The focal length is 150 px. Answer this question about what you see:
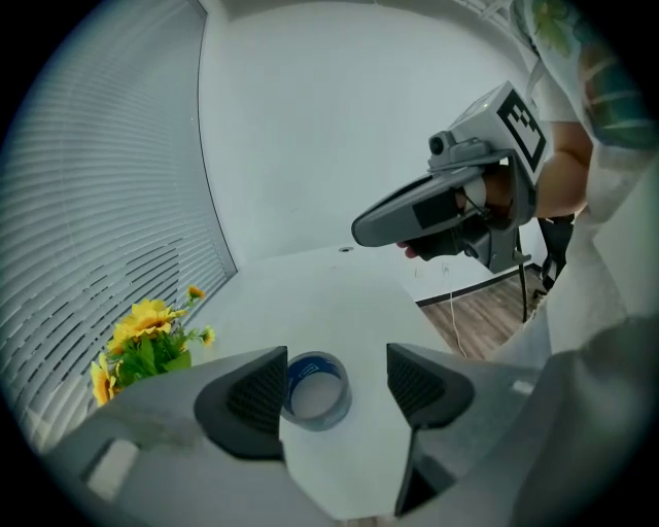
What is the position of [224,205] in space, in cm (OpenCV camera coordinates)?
(-48.1, -27.0, 59.6)

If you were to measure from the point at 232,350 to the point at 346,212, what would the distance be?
661 mm

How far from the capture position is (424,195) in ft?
0.292

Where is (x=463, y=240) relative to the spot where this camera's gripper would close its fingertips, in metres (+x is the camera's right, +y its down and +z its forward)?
(0.119, -0.077, 0.012)

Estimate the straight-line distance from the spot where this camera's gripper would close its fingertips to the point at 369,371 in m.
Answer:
0.148

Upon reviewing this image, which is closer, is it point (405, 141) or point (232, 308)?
point (232, 308)

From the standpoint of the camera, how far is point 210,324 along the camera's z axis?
32.5cm

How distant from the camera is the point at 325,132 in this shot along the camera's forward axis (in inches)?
21.07

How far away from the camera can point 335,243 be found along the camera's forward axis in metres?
0.751

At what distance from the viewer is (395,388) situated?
0.220 ft

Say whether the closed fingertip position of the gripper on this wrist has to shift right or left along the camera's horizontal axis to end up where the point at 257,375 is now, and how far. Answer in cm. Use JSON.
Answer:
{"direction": "left", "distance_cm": 4.0}

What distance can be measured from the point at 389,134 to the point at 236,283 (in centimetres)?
90.8

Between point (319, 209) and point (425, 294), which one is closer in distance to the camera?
point (319, 209)

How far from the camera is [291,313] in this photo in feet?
1.156

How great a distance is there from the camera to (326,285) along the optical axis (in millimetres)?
435

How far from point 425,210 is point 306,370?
0.791 feet

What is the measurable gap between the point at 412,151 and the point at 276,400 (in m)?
0.921

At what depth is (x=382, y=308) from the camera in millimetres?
317

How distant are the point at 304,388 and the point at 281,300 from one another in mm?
253

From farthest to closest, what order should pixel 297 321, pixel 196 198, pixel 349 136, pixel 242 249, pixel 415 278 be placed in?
1. pixel 415 278
2. pixel 242 249
3. pixel 349 136
4. pixel 196 198
5. pixel 297 321

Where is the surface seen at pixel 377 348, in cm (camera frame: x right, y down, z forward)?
(7.6, 13.9, 23.5)

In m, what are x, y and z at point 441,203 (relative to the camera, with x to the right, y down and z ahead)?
(0.072, -0.041, 0.087)

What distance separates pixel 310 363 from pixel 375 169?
0.752 meters

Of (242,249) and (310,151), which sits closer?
(310,151)

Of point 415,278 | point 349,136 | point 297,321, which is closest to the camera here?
point 297,321

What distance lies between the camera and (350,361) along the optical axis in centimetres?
22.3

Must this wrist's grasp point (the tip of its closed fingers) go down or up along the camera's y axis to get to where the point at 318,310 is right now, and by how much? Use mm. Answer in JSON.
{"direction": "down", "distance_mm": 51}
